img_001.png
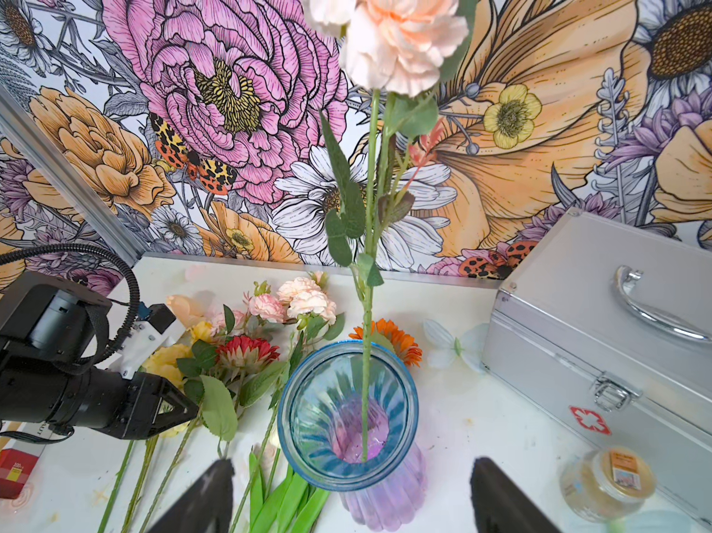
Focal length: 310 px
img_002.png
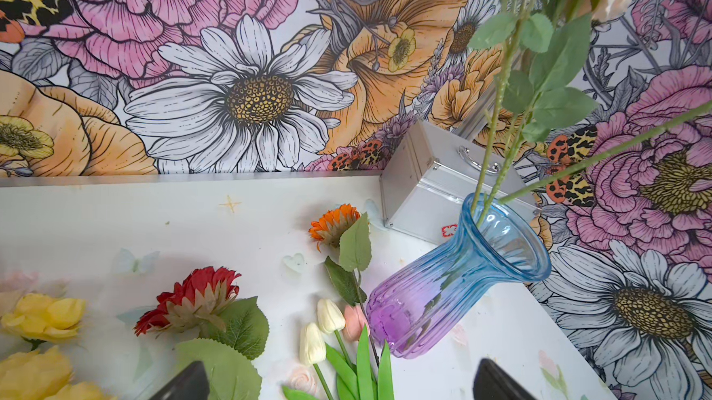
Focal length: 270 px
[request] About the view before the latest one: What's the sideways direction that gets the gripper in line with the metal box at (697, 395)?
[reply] right
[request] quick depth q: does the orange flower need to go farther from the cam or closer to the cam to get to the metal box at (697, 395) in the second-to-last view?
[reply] closer
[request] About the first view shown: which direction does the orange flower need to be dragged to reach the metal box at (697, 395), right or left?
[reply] right
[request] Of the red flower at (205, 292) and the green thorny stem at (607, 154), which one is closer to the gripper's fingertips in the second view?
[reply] red flower
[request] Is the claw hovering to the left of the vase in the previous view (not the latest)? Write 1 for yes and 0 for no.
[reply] 1
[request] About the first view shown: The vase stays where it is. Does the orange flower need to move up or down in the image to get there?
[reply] down
